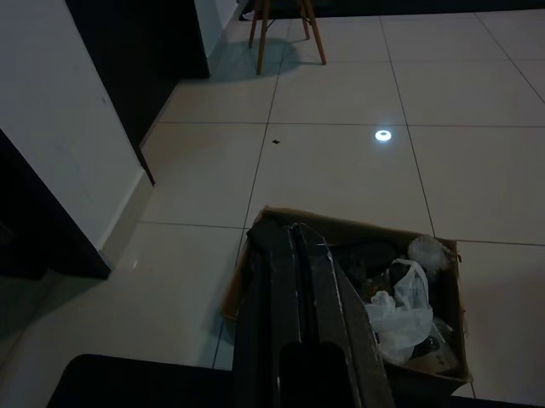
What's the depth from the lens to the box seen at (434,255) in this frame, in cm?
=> Around 72.0 centimetres.
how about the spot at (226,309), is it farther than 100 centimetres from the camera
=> no
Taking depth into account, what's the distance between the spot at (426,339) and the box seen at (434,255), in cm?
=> Around 17.9 centimetres.
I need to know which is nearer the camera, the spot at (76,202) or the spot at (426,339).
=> The spot at (426,339) is the nearer one.
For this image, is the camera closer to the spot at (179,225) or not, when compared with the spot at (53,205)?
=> no
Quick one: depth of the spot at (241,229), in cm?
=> It's roughly 101.7 centimetres from the lens.
